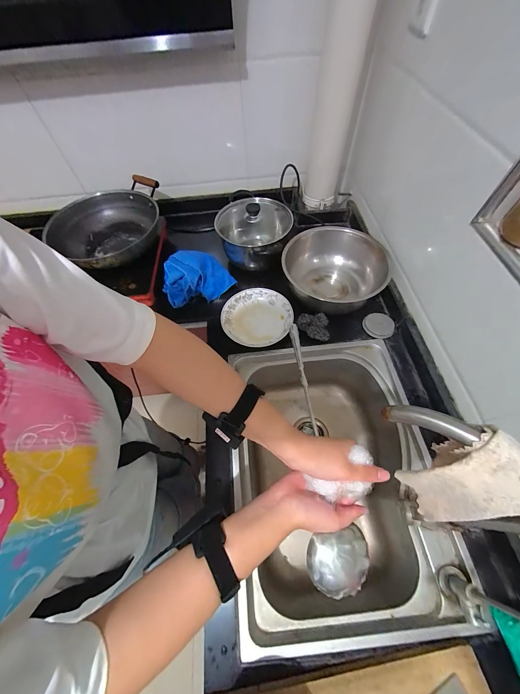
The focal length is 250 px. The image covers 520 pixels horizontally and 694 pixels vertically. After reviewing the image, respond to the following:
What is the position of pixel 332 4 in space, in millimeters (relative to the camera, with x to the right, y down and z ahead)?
(159, -748, 555)

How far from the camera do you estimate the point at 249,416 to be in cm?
31.6

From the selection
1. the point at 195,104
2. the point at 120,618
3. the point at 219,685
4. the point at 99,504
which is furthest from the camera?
the point at 195,104

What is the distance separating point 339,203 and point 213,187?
0.413 m

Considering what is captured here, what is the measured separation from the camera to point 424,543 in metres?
0.470

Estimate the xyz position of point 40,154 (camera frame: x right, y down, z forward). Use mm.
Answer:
(-937, -823, 1084)

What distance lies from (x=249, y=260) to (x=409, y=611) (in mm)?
826

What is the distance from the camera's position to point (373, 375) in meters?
0.626

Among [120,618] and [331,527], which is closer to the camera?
[120,618]

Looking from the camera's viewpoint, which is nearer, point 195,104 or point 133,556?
point 133,556

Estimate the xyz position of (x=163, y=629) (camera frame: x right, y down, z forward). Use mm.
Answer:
(-88, 256, 230)

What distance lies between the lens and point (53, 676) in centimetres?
18.4

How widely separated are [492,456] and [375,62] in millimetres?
809

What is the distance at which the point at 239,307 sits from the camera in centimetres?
70.8

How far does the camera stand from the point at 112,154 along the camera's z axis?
34.24 inches

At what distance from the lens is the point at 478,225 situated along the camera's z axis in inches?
16.61

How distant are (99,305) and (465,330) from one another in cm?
97.4

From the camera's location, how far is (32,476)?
0.206 meters

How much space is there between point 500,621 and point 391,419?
0.398 metres

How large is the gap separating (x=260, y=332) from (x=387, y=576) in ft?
1.976

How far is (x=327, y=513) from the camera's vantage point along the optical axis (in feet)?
1.018

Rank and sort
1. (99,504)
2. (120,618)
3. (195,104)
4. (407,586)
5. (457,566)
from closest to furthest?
1. (120,618)
2. (99,504)
3. (457,566)
4. (407,586)
5. (195,104)

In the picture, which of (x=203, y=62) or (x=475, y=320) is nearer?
(x=203, y=62)
